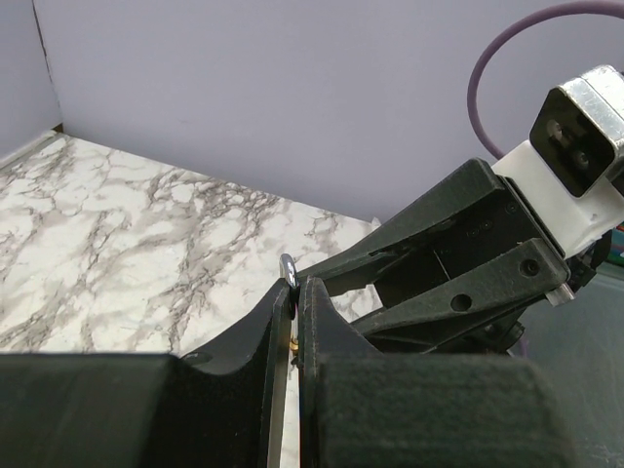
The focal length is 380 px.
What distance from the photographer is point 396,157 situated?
69.8cm

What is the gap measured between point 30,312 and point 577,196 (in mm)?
550

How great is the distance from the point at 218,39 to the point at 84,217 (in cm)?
35.8

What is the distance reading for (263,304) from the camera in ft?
0.365

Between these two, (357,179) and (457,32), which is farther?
(357,179)

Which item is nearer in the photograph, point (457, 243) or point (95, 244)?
point (457, 243)

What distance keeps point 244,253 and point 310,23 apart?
14.58 inches

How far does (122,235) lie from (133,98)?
0.299 meters

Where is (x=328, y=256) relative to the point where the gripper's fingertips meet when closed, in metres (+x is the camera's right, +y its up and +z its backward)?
(0.028, -0.011, -0.493)

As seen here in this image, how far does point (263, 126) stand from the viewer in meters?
0.705

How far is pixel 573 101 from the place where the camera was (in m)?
0.152

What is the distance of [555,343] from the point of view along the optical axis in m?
0.606

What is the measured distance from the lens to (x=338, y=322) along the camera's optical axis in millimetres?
97

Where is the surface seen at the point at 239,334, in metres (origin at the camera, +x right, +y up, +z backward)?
(-0.018, -0.022, -0.088)

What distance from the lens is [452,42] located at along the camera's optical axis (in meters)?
0.567

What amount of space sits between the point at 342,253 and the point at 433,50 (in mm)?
512

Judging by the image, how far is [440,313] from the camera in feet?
0.573

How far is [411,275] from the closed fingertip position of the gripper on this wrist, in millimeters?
97

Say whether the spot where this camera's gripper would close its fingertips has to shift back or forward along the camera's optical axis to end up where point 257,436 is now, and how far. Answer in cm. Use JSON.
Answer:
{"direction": "back", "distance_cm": 8.8}

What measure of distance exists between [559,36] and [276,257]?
52.6 cm

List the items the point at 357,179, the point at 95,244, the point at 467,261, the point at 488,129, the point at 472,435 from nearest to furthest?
1. the point at 472,435
2. the point at 467,261
3. the point at 95,244
4. the point at 488,129
5. the point at 357,179

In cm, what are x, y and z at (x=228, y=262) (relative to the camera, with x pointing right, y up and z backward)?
(-13.3, -3.6, -58.3)

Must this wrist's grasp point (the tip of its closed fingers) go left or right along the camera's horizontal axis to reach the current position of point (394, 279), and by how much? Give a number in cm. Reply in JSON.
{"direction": "right", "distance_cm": 5.5}

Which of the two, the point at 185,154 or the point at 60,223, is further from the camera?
the point at 185,154

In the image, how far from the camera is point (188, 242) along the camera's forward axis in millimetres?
597

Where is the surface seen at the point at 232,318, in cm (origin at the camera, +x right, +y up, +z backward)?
(-11.2, -10.6, -51.4)

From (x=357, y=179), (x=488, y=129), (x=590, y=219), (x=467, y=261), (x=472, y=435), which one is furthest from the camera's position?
(x=357, y=179)
